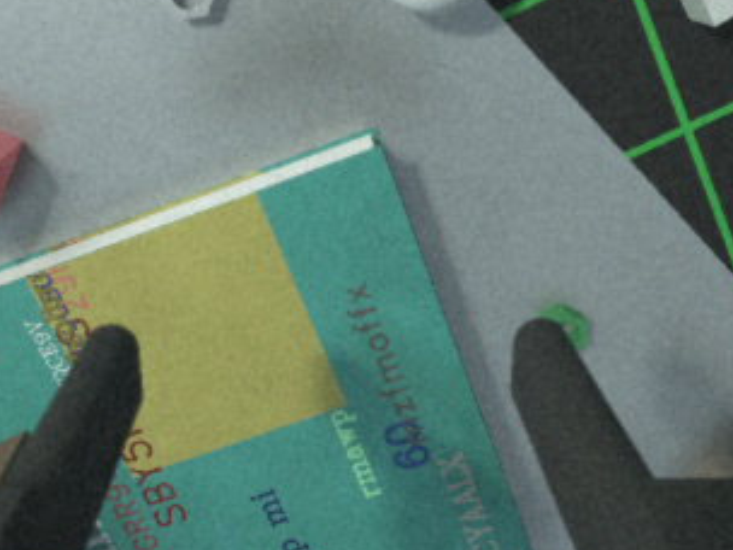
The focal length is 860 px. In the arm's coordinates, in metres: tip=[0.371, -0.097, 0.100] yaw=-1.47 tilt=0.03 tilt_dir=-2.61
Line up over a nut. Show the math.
Nut: at (174, 3)
Where the gripper would land: (321, 217)
Gap right in the image: about -0.036 m
Gap up in the image: about 0.053 m
Image right, in the arm's axes = (cos(yaw), sin(yaw)) = (cos(-1.47), sin(-1.47)) = (0.101, -0.995)
Image up, in the arm's axes = (-sin(yaw), cos(yaw)) = (0.995, 0.101)
Move = gap right * image right + gap up * image up = -0.036 * (0.101, -0.995) + 0.053 * (0.995, 0.101) = (0.049, 0.041) m
Goal = tip + move = (0.371, -0.097) + (0.049, 0.041) = (0.420, -0.056) m
Length of the move = sqrt(0.049^2 + 0.041^2) = 0.064 m
Lined up before moving (within 0.02 m)? 0.064 >= 0.02, so no
